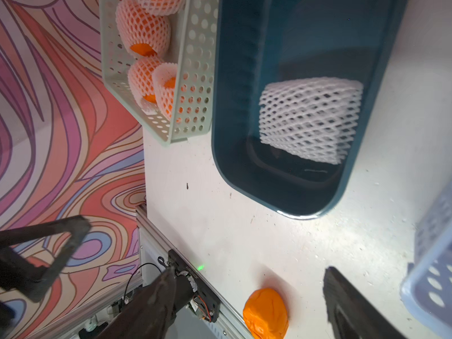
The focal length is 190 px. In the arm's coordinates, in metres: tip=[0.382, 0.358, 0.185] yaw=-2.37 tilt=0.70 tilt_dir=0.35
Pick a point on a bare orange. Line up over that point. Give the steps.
Bare orange: pixel (265, 314)
Spot straight below the gripper: (319, 212)
Offset right in the image: about -0.081 m
Offset up in the image: about -0.189 m
Image right, in the arm's axes = (cos(yaw), sin(yaw)) = (cos(-2.37), sin(-2.37)) = (-0.717, -0.697)
Image up, in the arm's axes = (-sin(yaw), cos(yaw)) = (0.697, -0.717)
Move = offset right * image right + offset up * image up = -0.081 * (-0.717, -0.697) + (-0.189) * (0.697, -0.717) = (-0.074, 0.192) m
New position = tip + move = (0.382, 0.358) + (-0.074, 0.192) = (0.308, 0.550) m
Length of the move = sqrt((-0.074)^2 + 0.192^2) = 0.206 m
Lined up before moving (within 0.02 m)? 0.206 >= 0.02, so no
